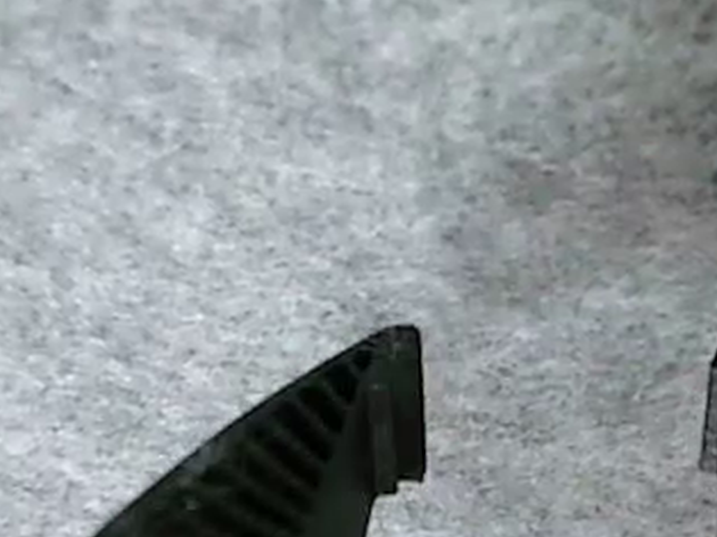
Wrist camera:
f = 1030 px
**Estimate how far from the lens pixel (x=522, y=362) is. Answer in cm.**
13.6

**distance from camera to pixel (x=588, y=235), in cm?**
11.7

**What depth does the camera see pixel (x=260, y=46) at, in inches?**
4.2

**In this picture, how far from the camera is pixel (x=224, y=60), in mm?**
108

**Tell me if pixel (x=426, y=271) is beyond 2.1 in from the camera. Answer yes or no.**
yes

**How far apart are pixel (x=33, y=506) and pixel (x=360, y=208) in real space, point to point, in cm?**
9.7

